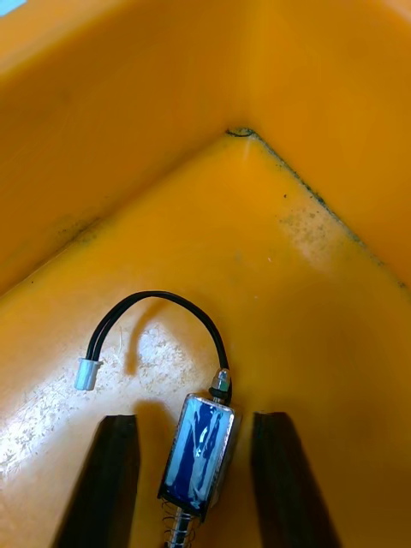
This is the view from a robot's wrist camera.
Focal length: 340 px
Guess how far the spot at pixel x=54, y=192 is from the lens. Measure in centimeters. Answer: 10.5
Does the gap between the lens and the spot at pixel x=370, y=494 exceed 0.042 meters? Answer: yes
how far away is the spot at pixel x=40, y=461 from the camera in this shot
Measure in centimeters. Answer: 11.1
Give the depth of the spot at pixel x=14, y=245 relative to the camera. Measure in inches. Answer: 4.4
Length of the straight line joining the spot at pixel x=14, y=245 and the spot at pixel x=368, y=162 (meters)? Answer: 0.115
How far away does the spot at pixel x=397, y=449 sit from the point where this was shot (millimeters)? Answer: 106
